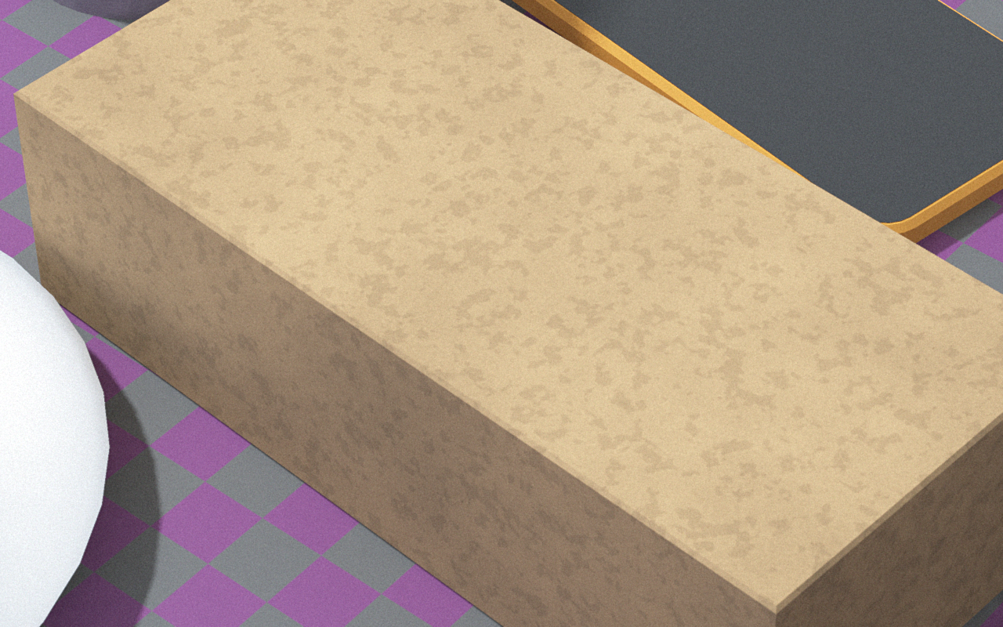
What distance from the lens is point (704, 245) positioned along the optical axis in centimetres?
57.6

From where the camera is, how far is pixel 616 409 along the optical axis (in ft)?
1.784

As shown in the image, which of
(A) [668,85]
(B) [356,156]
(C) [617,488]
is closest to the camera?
(C) [617,488]

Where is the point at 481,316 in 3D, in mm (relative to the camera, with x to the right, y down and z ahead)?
(-4, 1, 562)

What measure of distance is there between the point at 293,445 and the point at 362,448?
2.4 centimetres

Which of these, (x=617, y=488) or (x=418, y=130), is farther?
(x=418, y=130)

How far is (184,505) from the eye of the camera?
60.4 centimetres

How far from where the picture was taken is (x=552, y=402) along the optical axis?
545 millimetres

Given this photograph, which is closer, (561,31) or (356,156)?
(356,156)

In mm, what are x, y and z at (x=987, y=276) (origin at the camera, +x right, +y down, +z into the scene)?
(105, -8, 652)

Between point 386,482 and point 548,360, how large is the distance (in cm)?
4.9

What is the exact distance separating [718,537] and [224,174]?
0.436 ft

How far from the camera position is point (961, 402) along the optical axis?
0.545m

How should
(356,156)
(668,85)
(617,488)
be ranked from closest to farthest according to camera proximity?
(617,488)
(356,156)
(668,85)

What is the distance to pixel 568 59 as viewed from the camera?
2.023ft

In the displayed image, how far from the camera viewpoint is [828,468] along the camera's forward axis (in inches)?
20.99

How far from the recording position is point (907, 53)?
0.695 meters

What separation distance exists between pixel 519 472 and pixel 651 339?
0.036 metres

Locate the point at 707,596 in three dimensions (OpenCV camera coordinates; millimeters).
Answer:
(36, 49, 522)

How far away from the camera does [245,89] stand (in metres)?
0.610

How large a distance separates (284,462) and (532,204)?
76 millimetres
